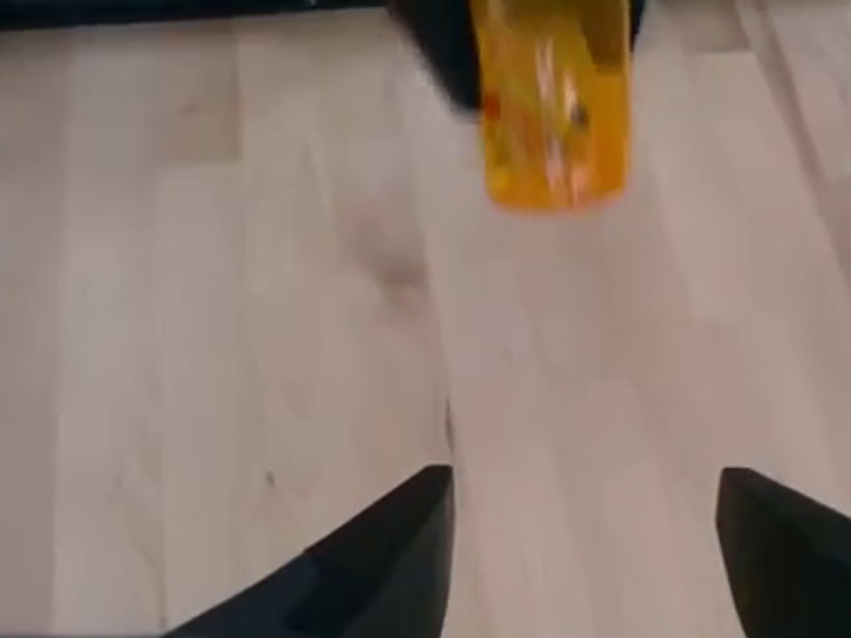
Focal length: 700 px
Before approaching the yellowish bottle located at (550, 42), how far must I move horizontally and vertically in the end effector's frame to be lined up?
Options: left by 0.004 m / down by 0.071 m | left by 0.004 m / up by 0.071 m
left by 0.004 m / up by 0.071 m
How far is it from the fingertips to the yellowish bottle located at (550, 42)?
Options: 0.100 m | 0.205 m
0.100 m
